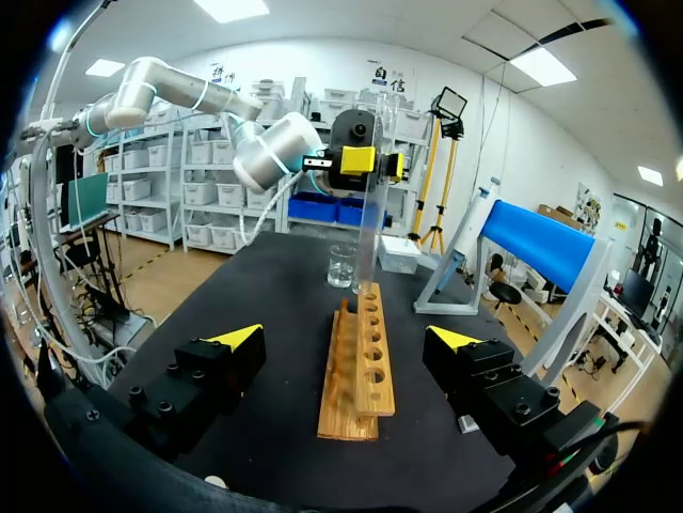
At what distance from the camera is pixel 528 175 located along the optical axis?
7.181 feet

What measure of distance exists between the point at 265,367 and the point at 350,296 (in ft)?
0.840

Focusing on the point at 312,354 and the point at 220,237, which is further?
the point at 220,237

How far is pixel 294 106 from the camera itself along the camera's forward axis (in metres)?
1.599

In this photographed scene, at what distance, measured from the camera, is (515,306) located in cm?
197.5

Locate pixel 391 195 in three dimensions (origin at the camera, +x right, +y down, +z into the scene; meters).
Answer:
(0.489, -0.603, 2.373)

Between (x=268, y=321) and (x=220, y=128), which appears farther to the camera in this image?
(x=220, y=128)

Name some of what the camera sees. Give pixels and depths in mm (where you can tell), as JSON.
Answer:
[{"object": "rack", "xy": [360, 369], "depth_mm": 205}, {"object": "tube", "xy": [371, 203]}, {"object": "glass beaker", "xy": [343, 265]}]

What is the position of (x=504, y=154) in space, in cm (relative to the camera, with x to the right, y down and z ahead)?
(198.5, -120.4, 212.7)

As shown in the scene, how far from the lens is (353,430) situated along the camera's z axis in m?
0.192

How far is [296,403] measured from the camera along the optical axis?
0.230 meters

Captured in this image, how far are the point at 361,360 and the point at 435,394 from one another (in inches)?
5.97

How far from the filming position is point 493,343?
0.235ft

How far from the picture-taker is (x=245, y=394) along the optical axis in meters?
0.225

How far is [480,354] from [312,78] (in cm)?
268.9

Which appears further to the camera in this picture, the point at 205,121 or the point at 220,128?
the point at 220,128

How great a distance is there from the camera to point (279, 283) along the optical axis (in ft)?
1.628

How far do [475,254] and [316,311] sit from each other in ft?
9.036
